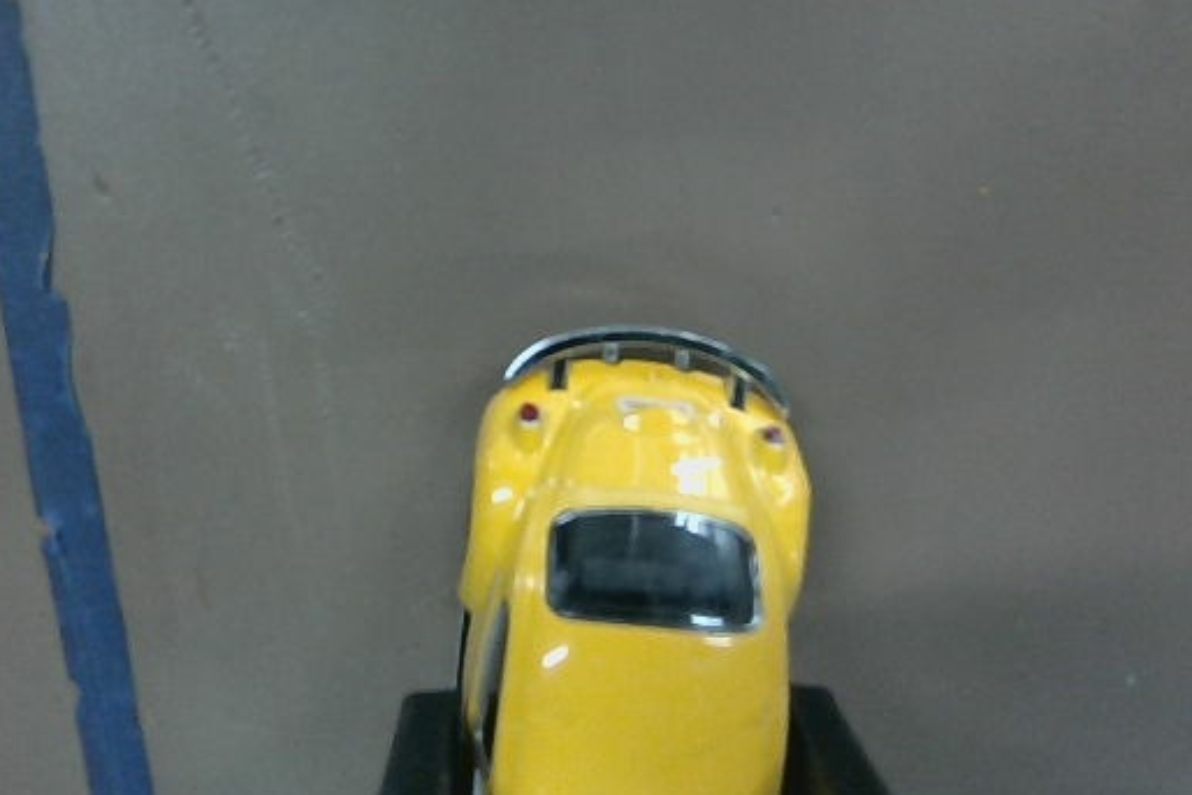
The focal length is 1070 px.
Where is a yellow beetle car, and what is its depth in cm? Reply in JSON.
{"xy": [641, 485], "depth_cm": 13.9}
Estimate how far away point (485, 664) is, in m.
0.140
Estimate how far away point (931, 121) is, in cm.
16.2
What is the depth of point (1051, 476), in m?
0.171
